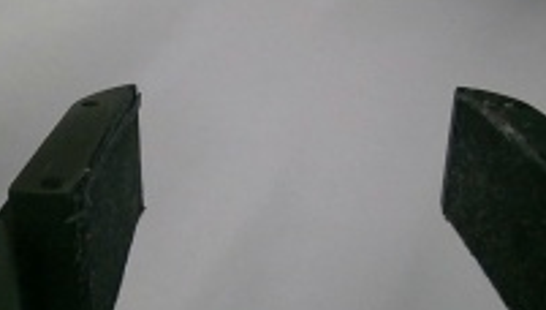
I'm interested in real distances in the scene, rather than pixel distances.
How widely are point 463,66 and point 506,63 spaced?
22mm

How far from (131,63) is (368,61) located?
9.6cm

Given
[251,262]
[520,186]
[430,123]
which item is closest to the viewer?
[520,186]

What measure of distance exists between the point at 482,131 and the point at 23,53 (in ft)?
0.564

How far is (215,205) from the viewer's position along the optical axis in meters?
0.202

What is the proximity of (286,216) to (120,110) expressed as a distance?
0.120 meters

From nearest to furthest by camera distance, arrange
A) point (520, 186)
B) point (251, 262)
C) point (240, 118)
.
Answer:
1. point (520, 186)
2. point (251, 262)
3. point (240, 118)

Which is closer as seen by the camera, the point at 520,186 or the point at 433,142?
the point at 520,186

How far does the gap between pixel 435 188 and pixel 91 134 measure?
167 mm

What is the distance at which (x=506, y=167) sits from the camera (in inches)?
3.51

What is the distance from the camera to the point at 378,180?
0.222 metres

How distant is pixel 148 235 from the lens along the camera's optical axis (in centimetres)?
19.2

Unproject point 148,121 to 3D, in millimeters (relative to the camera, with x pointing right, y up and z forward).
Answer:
(-45, 12, 209)

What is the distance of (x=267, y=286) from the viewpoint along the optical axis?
0.640ft

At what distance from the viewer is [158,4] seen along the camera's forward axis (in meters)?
0.232

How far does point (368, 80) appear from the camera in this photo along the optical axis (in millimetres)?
241

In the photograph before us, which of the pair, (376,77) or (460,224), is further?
(376,77)

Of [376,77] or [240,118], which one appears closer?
[240,118]

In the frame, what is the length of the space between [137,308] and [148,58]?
9.3 centimetres

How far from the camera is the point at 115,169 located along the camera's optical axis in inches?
3.45

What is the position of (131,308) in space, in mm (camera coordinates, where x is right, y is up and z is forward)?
(-44, -47, 181)

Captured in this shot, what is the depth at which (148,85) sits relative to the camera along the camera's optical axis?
21.5cm

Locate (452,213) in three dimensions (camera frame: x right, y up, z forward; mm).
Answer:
(32, -10, 109)
